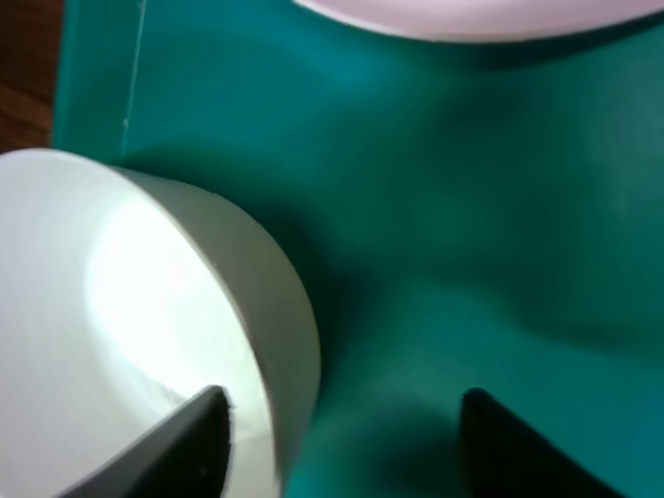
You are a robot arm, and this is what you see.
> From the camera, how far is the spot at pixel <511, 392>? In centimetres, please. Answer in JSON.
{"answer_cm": 11.9}
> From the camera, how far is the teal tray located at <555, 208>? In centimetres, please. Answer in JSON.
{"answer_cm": 10.6}
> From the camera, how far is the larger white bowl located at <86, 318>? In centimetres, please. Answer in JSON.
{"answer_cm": 16.1}
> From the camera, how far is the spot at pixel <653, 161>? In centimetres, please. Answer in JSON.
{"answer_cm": 9.7}
